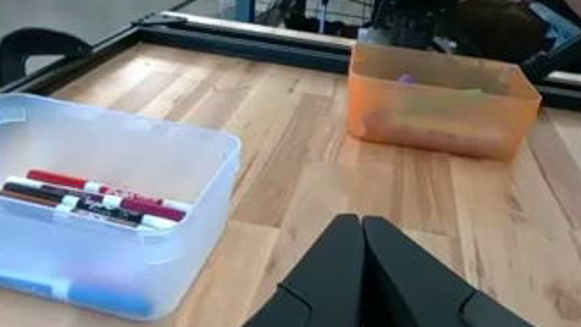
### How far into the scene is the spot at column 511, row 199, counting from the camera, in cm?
The spot at column 511, row 199 sits about 48.6 cm away.

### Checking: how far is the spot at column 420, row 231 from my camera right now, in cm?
42.9 cm from the camera.

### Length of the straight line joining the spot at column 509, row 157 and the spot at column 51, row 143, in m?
~0.411 m

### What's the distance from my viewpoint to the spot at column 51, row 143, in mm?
That's 424 mm.

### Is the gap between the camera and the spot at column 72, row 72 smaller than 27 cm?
No

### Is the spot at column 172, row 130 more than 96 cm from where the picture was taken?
No

